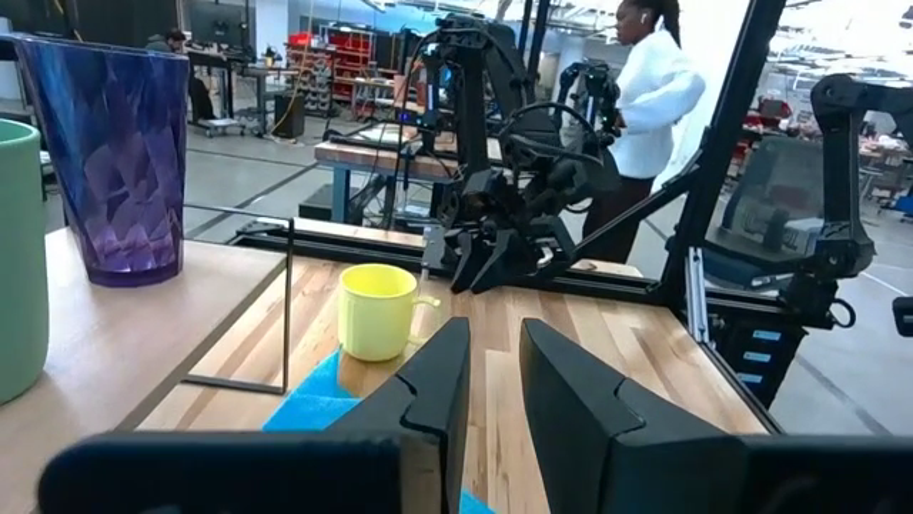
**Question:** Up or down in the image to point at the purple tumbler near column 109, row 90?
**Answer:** Up

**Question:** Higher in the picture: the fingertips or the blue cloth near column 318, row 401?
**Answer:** The fingertips

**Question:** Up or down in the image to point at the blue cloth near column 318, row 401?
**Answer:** Down

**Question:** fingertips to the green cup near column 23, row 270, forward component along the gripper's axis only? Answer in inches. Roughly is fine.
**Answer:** About 4 inches

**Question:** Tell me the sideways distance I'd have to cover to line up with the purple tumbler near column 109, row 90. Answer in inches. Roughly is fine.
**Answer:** Left: 9 inches

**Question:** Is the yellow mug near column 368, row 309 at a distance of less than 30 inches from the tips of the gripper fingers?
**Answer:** Yes

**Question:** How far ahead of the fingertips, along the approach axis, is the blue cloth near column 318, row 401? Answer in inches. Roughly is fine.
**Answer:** About 8 inches

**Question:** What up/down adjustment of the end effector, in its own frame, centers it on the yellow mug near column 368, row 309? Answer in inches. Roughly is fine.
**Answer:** Down: 6 inches

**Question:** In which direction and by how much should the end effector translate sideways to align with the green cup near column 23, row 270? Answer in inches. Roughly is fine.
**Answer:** Left: 8 inches

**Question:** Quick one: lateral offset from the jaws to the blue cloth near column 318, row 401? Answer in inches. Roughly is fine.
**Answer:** Left: 5 inches

